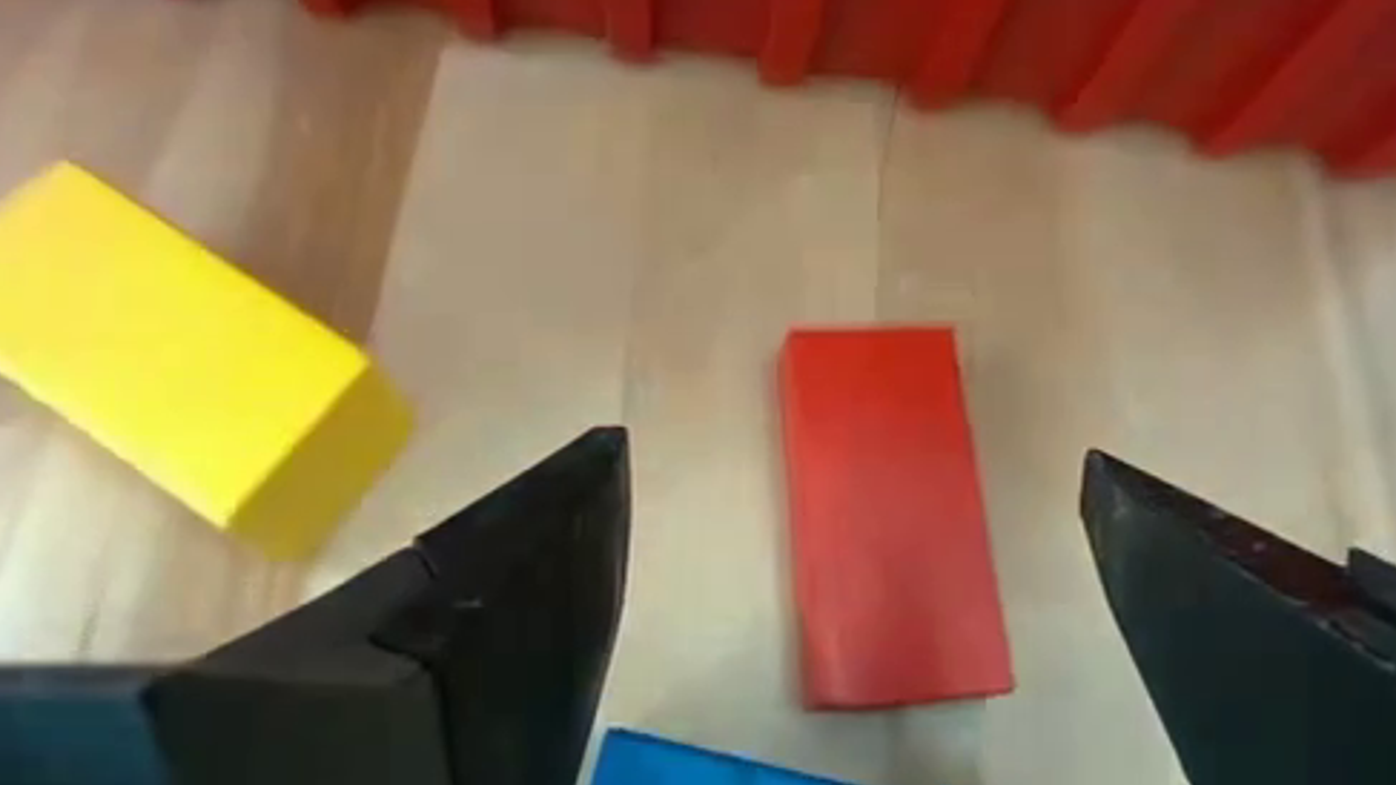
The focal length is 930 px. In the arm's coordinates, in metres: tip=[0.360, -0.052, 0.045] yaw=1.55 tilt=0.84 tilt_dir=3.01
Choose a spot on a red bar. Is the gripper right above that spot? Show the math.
Red bar: pixel (887, 511)
Where the gripper would land: (800, 549)
Offset right in the image ≈ 0.014 m
Offset up in the image ≈ 0.006 m
Image right, in the arm's axes = (cos(yaw), sin(yaw)) = (cos(1.55), sin(1.55)) = (0.021, 1.000)
Image up, in the arm's axes = (-sin(yaw), cos(yaw)) = (-1.000, 0.021)
Move = offset right * image right + offset up * image up = 0.014 * (0.021, 1.000) + 0.006 * (-1.000, 0.021) = (-0.006, 0.014) m
Target = tip + move = (0.360, -0.052) + (-0.006, 0.014) = (0.354, -0.038) m
Length of the move = sqrt((-0.006)^2 + 0.014^2) = 0.015 m
Lined up (within 0.02 m)? 0.015 < 0.02, so yes
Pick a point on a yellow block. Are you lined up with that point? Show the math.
Yellow block: pixel (150, 356)
Where the gripper would land: (800, 549)
Offset right in the image ≈ -0.095 m
Offset up in the image ≈ 0.021 m
Image right, in the arm's axes = (cos(yaw), sin(yaw)) = (cos(1.55), sin(1.55)) = (0.021, 1.000)
Image up, in the arm's axes = (-sin(yaw), cos(yaw)) = (-1.000, 0.021)
Move = offset right * image right + offset up * image up = -0.095 * (0.021, 1.000) + 0.021 * (-1.000, 0.021) = (-0.023, -0.095) m
Target = tip + move = (0.360, -0.052) + (-0.023, -0.095) = (0.337, -0.147) m
Length of the move = sqrt((-0.023)^2 + (-0.095)^2) = 0.098 m
Lined up (within 0.02 m)? 0.098 >= 0.02, so no
